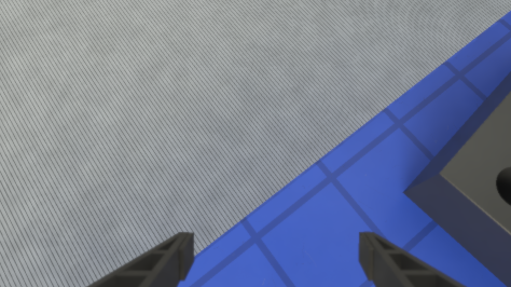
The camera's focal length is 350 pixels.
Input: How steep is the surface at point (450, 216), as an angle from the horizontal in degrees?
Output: 90
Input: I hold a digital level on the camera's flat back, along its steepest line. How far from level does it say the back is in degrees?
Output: 18
